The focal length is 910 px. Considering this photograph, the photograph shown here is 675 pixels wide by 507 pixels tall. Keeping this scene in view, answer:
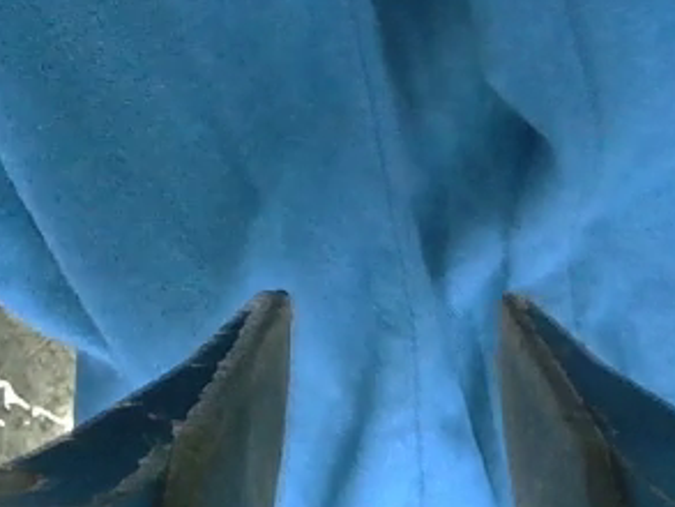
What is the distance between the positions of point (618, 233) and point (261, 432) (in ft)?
0.270

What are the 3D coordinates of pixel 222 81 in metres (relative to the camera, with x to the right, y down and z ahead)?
(-0.019, -0.028, 0.148)

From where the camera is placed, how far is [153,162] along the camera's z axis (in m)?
0.155

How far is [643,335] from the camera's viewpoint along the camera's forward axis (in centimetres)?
18.1

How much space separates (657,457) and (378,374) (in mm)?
95

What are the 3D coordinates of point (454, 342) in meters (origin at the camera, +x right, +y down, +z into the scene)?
(0.022, 0.017, 0.171)

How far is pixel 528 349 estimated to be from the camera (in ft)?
0.379

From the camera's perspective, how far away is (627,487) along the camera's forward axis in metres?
0.072

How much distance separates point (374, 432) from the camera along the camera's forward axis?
0.178 meters

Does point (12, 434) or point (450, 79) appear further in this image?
point (12, 434)

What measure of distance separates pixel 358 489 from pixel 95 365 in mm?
58

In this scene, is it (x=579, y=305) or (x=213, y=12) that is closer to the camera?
(x=213, y=12)

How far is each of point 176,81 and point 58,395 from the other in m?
0.088

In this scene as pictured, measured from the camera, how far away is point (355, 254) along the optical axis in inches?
6.34

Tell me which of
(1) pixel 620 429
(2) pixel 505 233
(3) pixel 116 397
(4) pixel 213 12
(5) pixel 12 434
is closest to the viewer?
(1) pixel 620 429

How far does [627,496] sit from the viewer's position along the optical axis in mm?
70

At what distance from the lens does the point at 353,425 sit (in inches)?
7.03

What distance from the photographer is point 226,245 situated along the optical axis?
163mm

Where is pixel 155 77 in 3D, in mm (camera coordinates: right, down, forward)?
(-30, -29, 148)

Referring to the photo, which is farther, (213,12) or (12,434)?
(12,434)

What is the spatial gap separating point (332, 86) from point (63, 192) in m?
0.049

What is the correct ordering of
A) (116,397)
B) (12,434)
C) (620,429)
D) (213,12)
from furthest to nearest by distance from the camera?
(12,434) → (116,397) → (213,12) → (620,429)

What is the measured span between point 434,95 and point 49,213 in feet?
0.225
